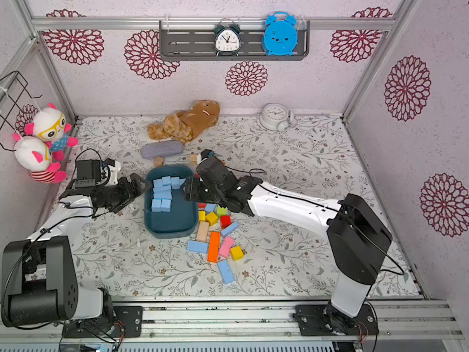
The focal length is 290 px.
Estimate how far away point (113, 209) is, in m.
0.820
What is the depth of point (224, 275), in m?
0.831
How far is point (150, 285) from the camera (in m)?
0.820
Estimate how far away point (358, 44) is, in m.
1.034
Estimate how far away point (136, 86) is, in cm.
116.7
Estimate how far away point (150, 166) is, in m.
1.076
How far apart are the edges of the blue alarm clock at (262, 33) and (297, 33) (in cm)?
10.9
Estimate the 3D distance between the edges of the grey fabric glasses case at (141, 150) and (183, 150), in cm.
16.2
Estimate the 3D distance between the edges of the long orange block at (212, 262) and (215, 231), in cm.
8.9
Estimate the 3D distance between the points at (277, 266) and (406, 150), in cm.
57.3
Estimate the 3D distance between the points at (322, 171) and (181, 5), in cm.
76.1
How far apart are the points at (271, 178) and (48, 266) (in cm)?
78.3
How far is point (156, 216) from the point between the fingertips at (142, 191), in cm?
10.6
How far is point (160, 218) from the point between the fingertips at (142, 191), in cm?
11.3
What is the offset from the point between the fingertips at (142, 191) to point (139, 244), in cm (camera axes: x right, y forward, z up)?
-0.8, -0.6, -16.1
